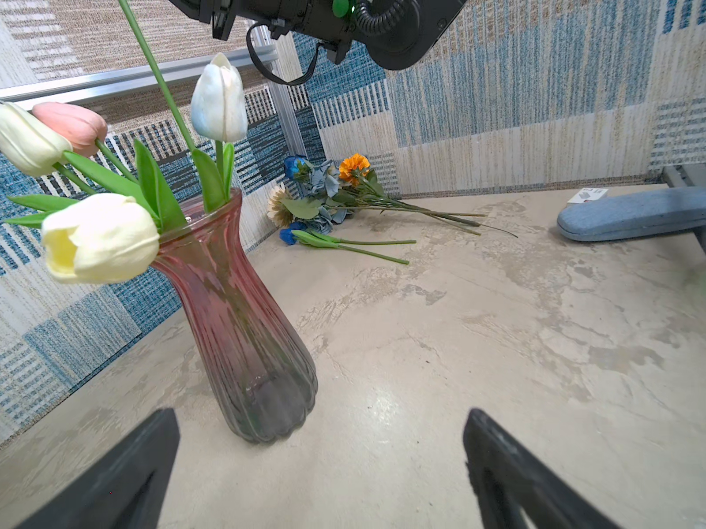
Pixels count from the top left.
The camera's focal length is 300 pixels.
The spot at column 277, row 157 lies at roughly 32 inches from the camera.
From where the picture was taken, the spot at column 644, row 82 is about 19 inches away.
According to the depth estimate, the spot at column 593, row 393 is 11 inches from the camera.
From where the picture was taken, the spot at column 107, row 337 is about 19 inches away.
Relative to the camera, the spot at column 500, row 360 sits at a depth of 12 inches.
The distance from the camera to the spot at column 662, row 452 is 9 inches.
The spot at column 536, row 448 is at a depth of 10 inches.
